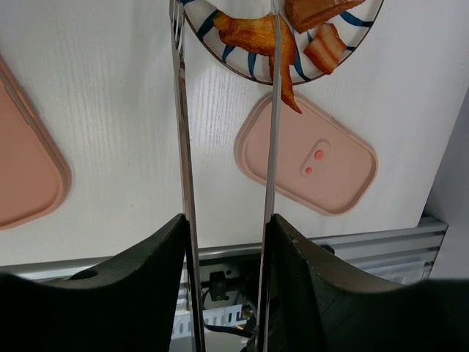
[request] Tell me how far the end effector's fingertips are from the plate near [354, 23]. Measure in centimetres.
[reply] The plate is located 24.5 cm from the end effector's fingertips.
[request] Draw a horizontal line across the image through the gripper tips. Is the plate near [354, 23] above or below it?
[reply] In the image, the plate near [354, 23] is above the gripper tips.
